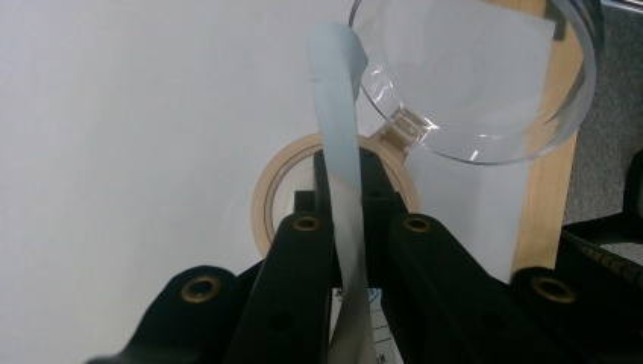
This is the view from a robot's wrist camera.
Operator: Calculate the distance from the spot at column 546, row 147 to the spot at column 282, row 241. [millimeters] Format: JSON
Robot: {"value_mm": 88}
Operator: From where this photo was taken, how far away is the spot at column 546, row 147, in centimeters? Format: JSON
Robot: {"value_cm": 10.3}
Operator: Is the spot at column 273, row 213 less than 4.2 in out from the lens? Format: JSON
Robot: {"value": false}
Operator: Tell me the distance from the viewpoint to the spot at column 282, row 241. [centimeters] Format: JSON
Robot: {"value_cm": 7.3}
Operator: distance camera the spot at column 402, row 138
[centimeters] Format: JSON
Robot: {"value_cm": 15.3}
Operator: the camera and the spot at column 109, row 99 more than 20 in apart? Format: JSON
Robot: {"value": false}
